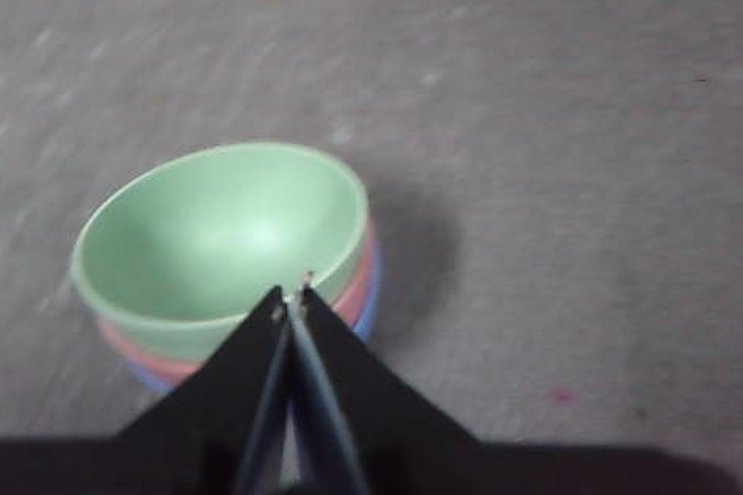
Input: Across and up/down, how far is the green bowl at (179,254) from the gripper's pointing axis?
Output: Move the gripper 6.9 centimeters to the left and 13.6 centimeters down.
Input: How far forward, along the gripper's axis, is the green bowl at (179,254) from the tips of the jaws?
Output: Something like 27.2 centimeters.
